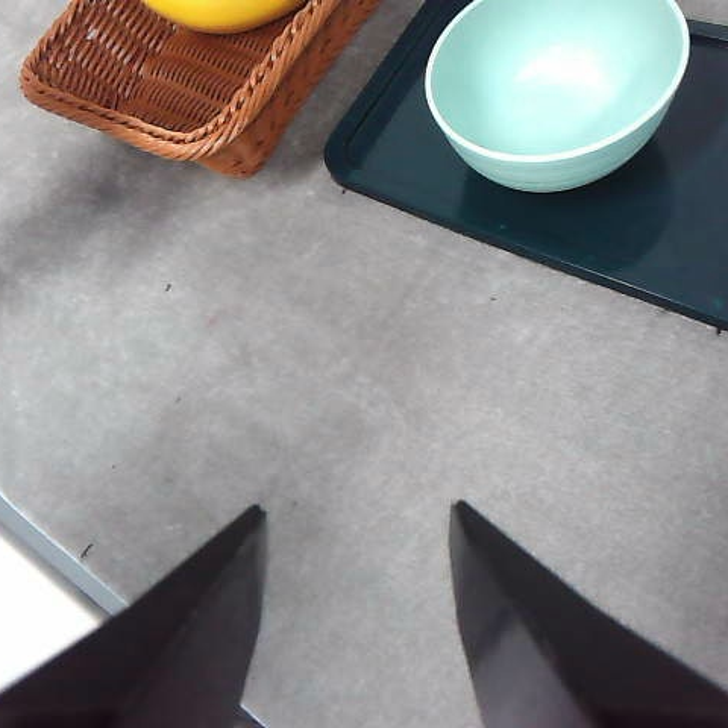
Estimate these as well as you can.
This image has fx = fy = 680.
The bowl near (549, 91), left or right of the fingertips, and how much?
A. 10.7 centimetres right B. 10.7 centimetres left
A.
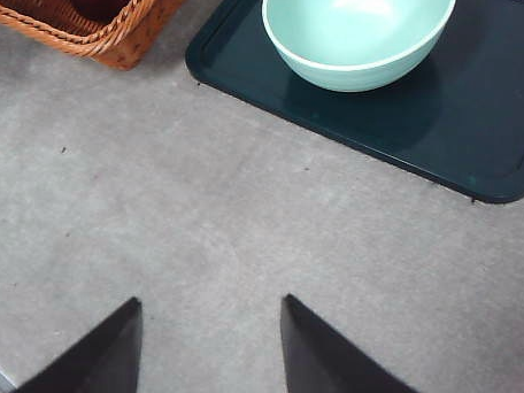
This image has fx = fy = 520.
The bowl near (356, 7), left or right of the fingertips, and how much?
A. 10.9 centimetres right B. 10.9 centimetres left
A.
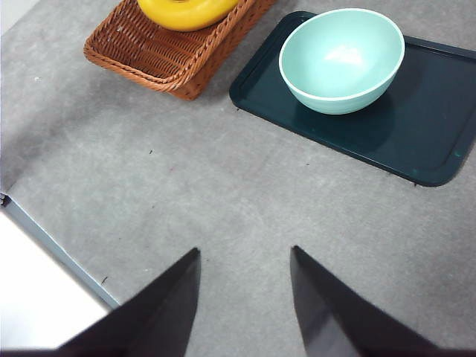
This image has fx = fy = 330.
The bowl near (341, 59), left or right of the fingertips, and how much?
A. 11.1 centimetres right B. 11.1 centimetres left
A.
